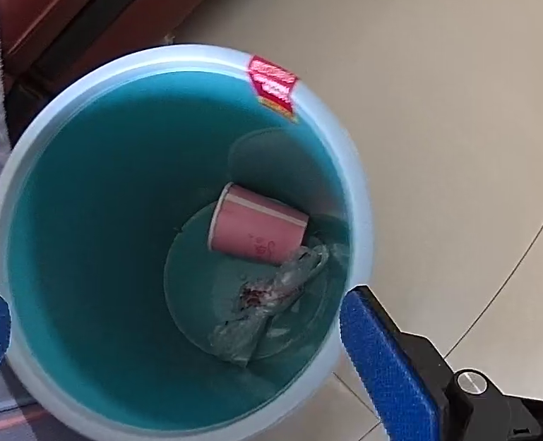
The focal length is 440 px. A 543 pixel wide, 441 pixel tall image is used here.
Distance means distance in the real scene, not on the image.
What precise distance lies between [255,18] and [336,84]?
0.205 meters

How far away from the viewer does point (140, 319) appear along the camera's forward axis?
1.277 ft

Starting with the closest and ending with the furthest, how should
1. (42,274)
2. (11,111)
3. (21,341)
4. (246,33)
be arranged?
(21,341) < (42,274) < (11,111) < (246,33)

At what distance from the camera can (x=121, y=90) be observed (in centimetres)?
26.0

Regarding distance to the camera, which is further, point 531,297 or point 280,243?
point 531,297

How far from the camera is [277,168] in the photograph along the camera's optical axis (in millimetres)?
363

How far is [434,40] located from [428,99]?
117 millimetres

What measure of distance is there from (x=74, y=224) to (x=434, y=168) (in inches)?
20.74

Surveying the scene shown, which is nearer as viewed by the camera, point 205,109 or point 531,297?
point 205,109

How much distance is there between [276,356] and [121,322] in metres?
0.152

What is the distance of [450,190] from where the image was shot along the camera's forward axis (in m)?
0.626

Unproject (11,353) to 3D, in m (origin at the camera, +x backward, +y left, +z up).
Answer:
(-0.218, 0.150, -0.085)

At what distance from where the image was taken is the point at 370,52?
690mm

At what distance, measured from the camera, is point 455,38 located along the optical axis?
2.193 feet

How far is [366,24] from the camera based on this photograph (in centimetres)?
70.1

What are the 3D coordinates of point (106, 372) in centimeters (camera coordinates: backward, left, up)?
(-27.7, 11.1, -11.0)

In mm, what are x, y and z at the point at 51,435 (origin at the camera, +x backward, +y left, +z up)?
(-218, 126, -136)

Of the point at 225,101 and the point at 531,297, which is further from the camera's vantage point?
the point at 531,297

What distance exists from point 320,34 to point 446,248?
1.357 feet

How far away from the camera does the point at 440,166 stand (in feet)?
2.085

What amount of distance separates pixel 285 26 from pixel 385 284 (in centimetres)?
47.2

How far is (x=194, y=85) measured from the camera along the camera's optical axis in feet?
0.866

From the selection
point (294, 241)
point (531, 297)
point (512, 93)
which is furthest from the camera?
point (512, 93)
